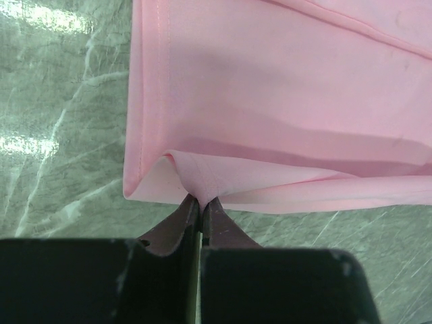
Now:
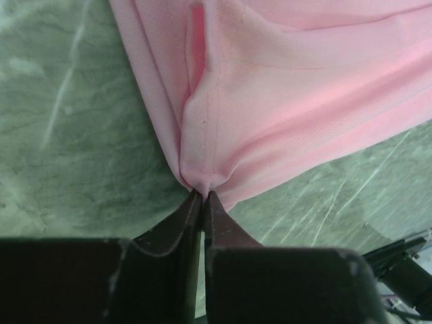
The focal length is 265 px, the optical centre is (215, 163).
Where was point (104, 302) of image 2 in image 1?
on the gripper
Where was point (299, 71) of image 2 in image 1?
hidden
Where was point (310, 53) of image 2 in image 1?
hidden
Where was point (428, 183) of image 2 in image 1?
hidden
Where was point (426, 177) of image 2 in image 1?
hidden
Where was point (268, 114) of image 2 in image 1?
hidden
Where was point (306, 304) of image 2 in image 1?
on the gripper
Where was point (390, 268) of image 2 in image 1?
out of view
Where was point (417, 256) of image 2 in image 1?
out of view
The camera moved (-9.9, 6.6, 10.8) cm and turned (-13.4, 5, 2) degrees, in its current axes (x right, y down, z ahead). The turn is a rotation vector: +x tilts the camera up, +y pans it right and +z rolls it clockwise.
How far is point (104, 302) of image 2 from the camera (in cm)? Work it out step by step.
In image 1: it moves with the camera, so can't triangulate
Depth ≈ 3.0 cm
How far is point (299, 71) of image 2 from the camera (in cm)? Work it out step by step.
In image 1: hidden, so can't triangulate
Depth ≈ 13.8 cm
